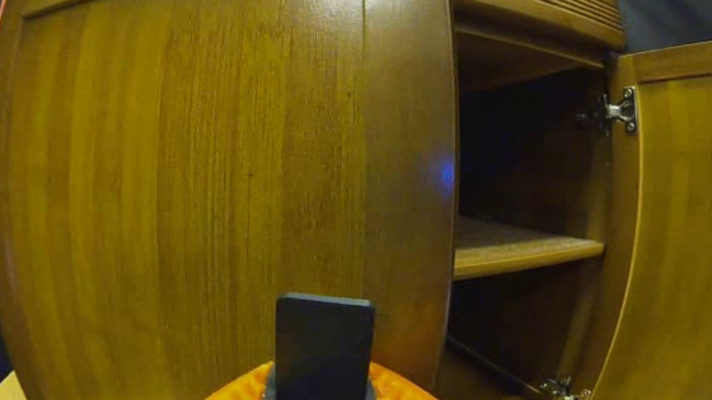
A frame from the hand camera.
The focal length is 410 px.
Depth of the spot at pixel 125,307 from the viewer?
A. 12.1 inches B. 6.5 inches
B. 6.5 inches
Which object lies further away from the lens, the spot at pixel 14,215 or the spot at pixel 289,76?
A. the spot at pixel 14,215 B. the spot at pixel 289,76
A. the spot at pixel 14,215
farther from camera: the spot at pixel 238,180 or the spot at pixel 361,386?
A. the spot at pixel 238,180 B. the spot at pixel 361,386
A. the spot at pixel 238,180
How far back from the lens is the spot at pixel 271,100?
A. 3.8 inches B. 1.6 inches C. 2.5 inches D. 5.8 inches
D. 5.8 inches
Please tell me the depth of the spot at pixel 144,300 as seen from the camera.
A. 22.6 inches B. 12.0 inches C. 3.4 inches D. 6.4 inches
D. 6.4 inches
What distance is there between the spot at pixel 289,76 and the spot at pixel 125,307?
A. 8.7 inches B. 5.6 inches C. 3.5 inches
B. 5.6 inches
